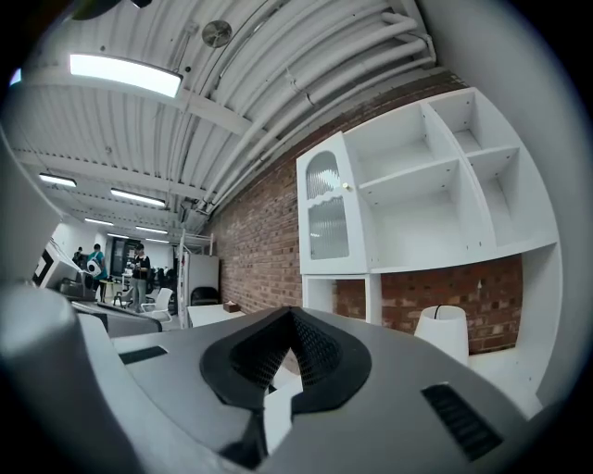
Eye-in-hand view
What's the z-distance of point (377, 204) from the camera, in cm?
61.3
How far is it from point (220, 325) over to the door at (329, 216), in cm?
54.6
Between point (223, 211) and the door at (329, 216), which is further from where the shot was taken?
point (223, 211)
Is it point (224, 213) or point (236, 146) that's farther from the camera?
point (224, 213)
For point (220, 325) and point (285, 304), which is farther from the camera?
point (285, 304)
What distance separates point (296, 286) from the camera, in cm?
104.7
